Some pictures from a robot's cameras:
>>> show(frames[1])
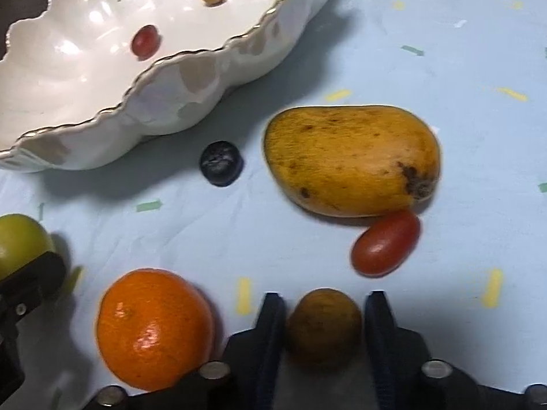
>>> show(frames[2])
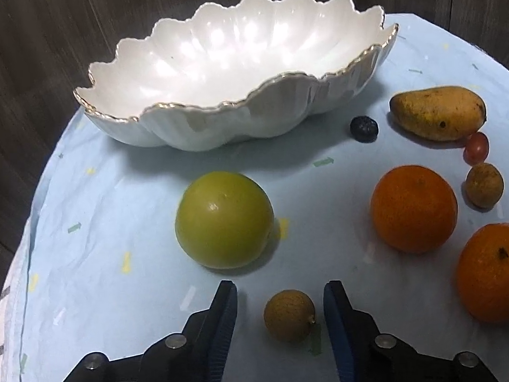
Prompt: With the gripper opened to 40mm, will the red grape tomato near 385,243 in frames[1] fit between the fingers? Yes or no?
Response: Yes.

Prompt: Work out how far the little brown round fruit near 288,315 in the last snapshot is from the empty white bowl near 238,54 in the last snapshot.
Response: Approx. 300mm.

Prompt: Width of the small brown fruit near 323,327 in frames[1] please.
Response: Approx. 24mm.

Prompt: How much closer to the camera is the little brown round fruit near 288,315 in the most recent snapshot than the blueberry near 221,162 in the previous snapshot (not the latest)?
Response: 48mm.

